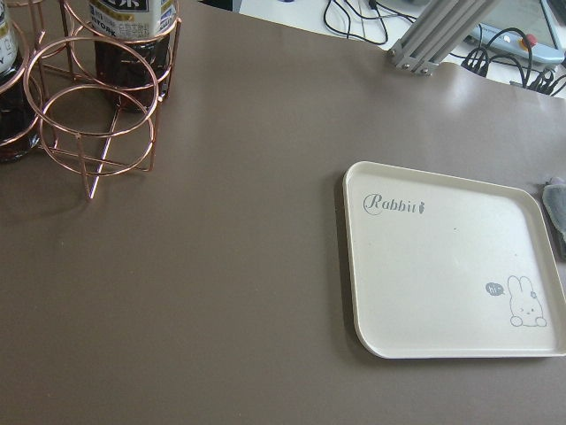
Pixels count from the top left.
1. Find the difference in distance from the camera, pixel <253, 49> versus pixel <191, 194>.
9.6 cm
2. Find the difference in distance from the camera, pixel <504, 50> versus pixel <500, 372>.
38.2 cm
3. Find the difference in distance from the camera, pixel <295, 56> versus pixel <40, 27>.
11.1 cm
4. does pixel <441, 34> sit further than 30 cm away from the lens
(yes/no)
yes
